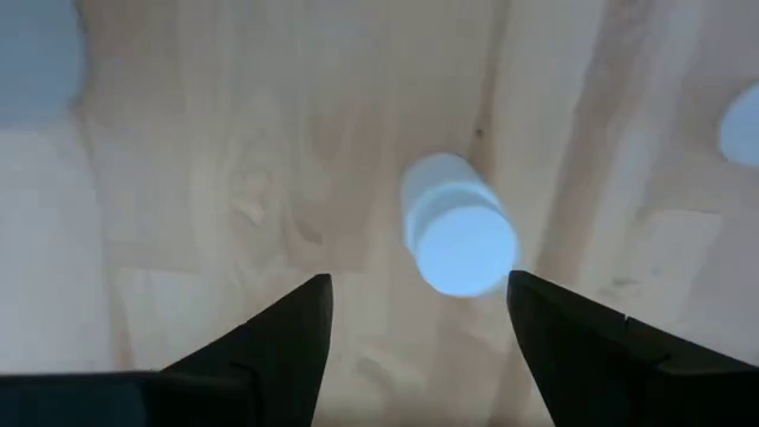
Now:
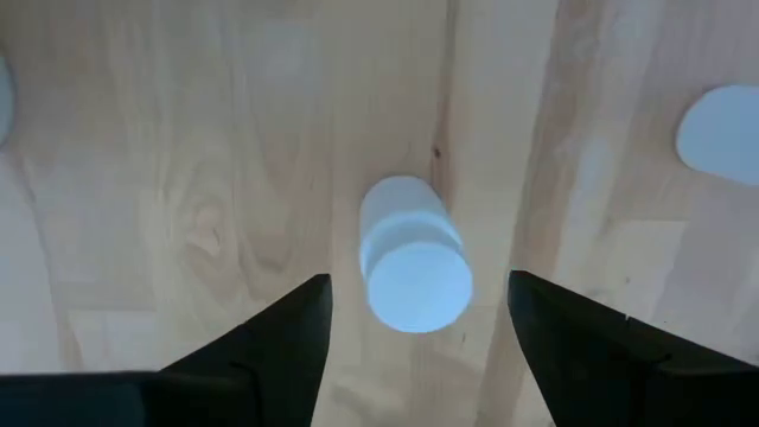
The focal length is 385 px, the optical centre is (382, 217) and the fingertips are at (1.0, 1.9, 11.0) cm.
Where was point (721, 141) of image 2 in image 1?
out of view
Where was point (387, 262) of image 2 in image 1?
[434, 229]
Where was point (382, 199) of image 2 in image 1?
[424, 175]
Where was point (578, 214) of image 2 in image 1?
[612, 201]
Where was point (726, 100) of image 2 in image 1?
out of view
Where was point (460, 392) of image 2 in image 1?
[482, 371]
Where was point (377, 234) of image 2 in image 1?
[422, 206]
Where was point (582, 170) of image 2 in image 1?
[619, 159]
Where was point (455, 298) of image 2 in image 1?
[500, 262]
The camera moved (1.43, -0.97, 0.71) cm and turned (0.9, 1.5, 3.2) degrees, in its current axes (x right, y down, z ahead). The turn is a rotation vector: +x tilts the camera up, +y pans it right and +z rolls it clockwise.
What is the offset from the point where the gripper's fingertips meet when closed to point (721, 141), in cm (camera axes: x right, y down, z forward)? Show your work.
In image 1: out of view, so can't triangulate
Estimated depth ≈ 16.2 cm
Right of the camera ≈ 14.5 cm
Down from the camera ≈ -3.2 cm
Offset = (right, down, depth) - fingertips = (14.5, -3.2, 16.2) - (1.0, 1.9, 11.0) = (13.5, -5.1, 5.2) cm
Between the fingers? no
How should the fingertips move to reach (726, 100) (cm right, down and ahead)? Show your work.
In image 1: out of view, so can't triangulate
Estimated depth ≈ 16.2 cm
Right of the camera ≈ 14.7 cm
Down from the camera ≈ -5.0 cm
Offset = (right, down, depth) - fingertips = (14.7, -5.0, 16.2) - (1.0, 1.9, 11.0) = (13.7, -6.9, 5.2) cm
Between the fingers? no
